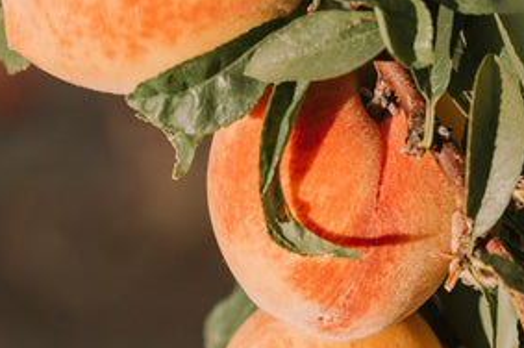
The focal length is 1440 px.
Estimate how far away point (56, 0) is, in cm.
32.2
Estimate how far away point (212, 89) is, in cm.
32.0
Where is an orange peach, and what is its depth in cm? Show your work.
Position in the image: (337, 210)
Endpoints: (241, 119), (421, 304)
Span in pixels = sqrt((421 - 241)^2 + (304 - 119)^2) = 258 px
Real span ≈ 6.2 cm
Distance from the camera = focal length * real span / span in pixels = 1440 * 6.2 / 258 = 34.6 cm
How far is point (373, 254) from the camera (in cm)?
34.8
